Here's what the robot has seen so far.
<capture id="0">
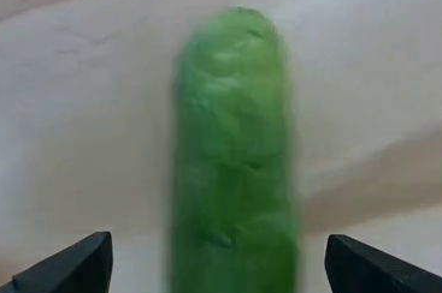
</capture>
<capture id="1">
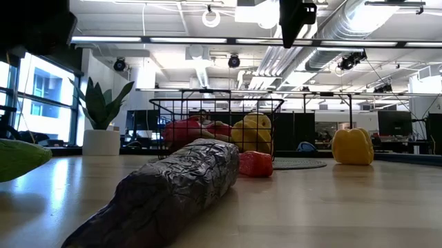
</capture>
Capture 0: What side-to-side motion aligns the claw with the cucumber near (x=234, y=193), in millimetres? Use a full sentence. To line the gripper up with the cucumber near (x=234, y=193), it needs to move 2 millimetres right.
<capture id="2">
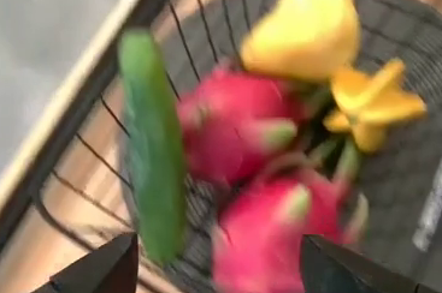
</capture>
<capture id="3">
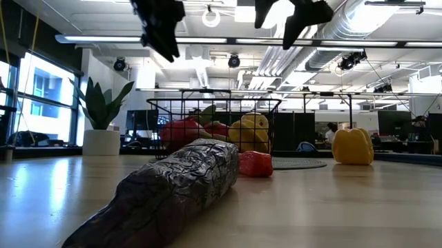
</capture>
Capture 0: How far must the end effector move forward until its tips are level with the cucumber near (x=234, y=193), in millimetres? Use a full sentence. The fingertips would draw even with the cucumber near (x=234, y=193) after a forward move of 8 millimetres.
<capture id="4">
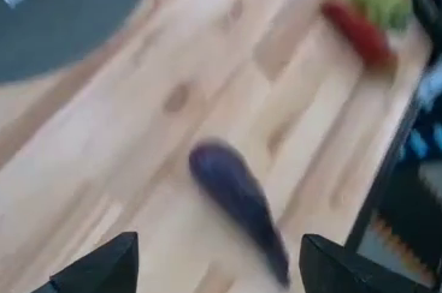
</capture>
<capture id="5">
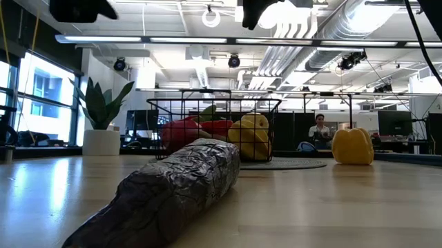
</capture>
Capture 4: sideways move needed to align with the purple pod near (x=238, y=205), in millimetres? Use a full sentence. The left/right gap between the gripper fingers and the purple pod near (x=238, y=205) measures 28 millimetres right.
